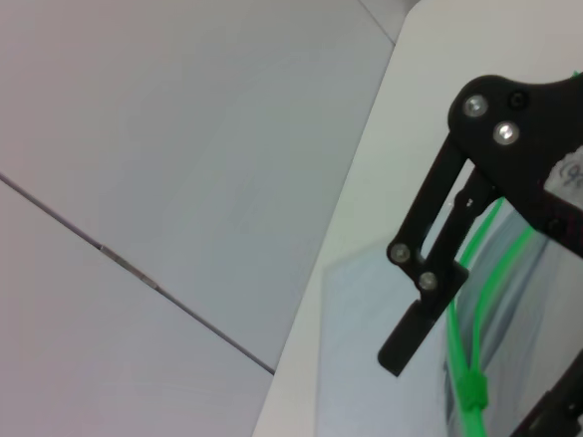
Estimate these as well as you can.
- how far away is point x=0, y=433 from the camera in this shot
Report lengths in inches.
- roughly 12.7 in
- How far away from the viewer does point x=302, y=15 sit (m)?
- roughly 0.571 m
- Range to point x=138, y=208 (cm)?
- roughly 40.4 cm
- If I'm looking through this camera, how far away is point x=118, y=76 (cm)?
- roughly 40.8 cm
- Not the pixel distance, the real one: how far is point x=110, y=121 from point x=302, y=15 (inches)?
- roughly 9.9 in
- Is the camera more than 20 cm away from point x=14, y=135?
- yes
